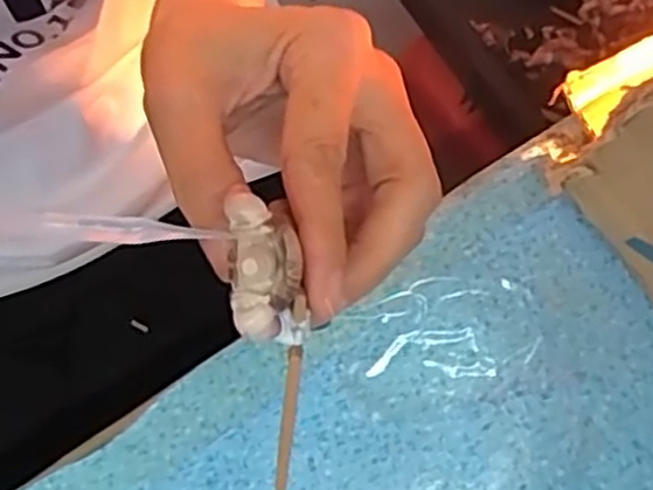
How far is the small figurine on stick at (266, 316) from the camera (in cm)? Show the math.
Opposite edges: (245, 192), (282, 489)
Actual span ~ 7.4 cm
Apparent span = sqrt((282 - 245)**2 + (489 - 192)**2) = 299 px
Focal length ~ 810 px
Depth = focal length * actual span / apparent span = 810 * 7.4 / 299 = 20.0 cm
